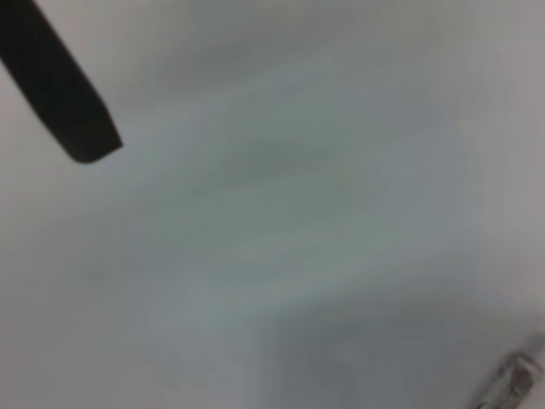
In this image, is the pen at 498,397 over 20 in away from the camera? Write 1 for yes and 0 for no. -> 0
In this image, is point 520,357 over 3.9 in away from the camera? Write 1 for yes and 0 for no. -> 1
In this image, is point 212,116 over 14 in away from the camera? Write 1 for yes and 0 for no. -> 0
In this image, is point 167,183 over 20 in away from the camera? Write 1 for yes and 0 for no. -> 0
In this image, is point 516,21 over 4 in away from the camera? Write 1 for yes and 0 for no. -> 1
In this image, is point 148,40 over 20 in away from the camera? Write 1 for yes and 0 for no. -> 0
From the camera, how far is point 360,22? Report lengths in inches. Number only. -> 8.7
